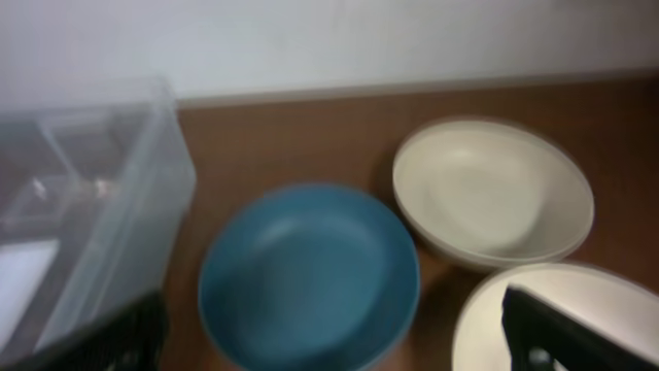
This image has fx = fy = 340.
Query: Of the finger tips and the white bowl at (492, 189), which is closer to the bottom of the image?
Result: The finger tips.
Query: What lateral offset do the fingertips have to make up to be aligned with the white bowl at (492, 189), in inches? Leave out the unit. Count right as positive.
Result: +8.1
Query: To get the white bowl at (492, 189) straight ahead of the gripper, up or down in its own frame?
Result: down
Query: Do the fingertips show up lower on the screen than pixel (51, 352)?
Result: No.
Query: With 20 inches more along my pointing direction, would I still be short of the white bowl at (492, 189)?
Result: No.
